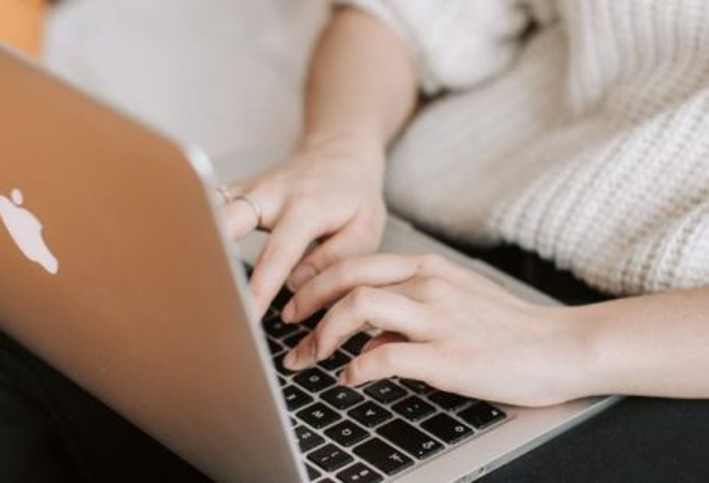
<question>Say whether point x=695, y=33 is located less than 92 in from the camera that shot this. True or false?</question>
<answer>true</answer>
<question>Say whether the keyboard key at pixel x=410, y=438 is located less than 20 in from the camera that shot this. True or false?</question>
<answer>false</answer>
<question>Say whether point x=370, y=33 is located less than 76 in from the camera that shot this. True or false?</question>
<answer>true</answer>
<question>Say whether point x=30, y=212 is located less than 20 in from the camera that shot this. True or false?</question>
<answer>false</answer>
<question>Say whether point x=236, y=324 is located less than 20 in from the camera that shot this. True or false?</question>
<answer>false</answer>
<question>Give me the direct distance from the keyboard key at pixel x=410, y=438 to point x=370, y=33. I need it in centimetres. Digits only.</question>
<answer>33.7</answer>
